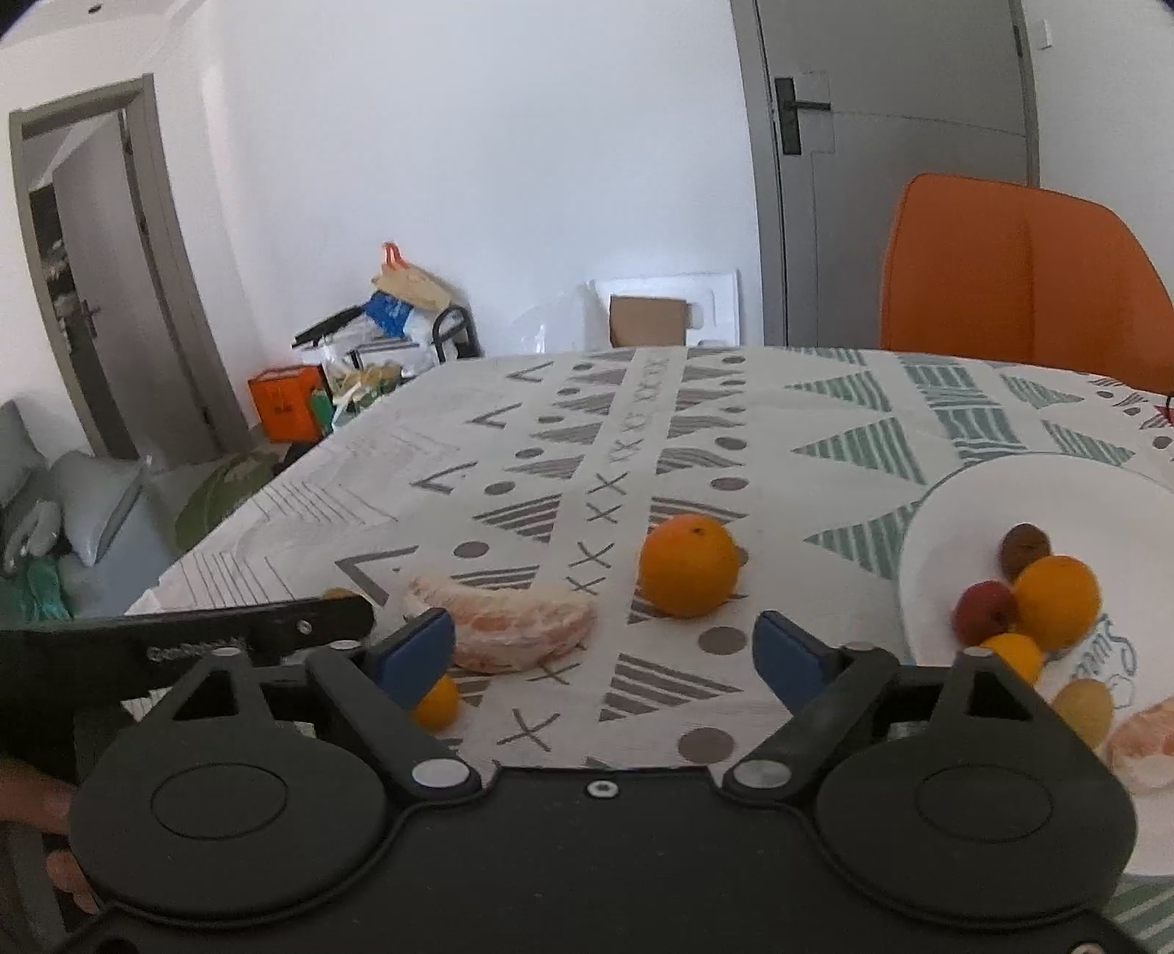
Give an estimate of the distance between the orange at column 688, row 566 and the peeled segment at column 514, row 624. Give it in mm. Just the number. 71
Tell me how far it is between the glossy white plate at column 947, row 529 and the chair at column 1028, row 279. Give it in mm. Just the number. 610
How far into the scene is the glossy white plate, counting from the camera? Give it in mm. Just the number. 191
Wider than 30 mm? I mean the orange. yes
